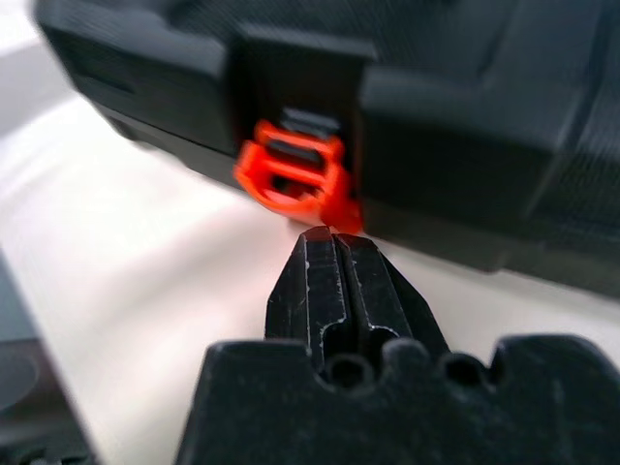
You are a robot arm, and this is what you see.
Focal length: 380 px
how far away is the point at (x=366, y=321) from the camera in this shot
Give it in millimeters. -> 68mm
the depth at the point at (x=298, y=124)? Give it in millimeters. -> 97mm
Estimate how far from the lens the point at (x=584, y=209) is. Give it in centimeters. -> 7.6cm
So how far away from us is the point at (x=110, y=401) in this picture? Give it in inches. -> 4.4in
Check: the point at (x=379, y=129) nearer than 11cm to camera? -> Yes
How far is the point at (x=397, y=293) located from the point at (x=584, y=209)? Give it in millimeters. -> 40mm
